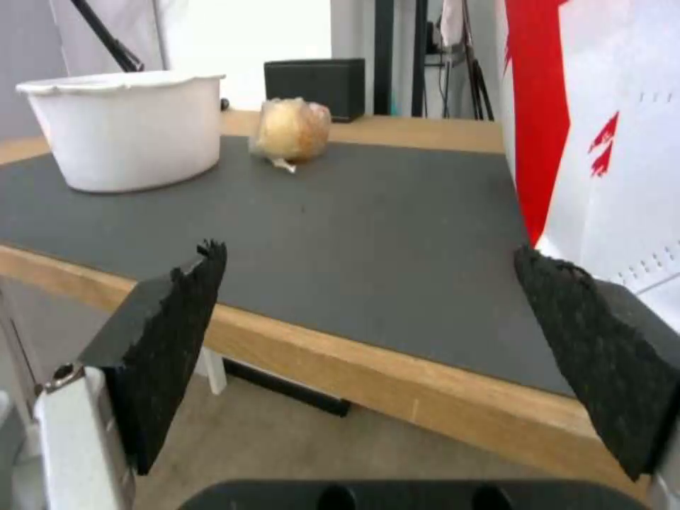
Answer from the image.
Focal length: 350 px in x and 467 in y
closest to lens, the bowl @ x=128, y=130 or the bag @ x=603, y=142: bag
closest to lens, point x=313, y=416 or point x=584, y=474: point x=584, y=474
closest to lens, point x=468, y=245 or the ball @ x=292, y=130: point x=468, y=245
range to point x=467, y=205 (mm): 365
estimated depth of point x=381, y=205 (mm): 365
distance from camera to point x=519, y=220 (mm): 330
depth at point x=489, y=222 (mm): 330
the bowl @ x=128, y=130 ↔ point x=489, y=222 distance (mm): 383
